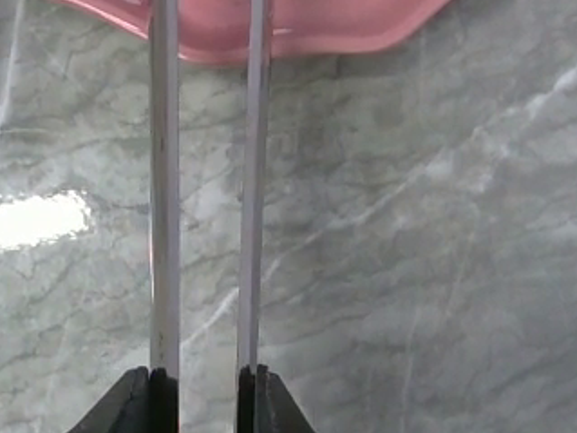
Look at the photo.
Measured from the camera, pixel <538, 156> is 23.0 cm away.
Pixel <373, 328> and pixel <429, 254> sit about 2.9 cm from each other.
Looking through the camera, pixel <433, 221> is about 22.6 cm away.
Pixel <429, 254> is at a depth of 22.5 cm.
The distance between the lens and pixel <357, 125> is 22.6 cm.
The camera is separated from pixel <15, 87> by 21.8 cm.
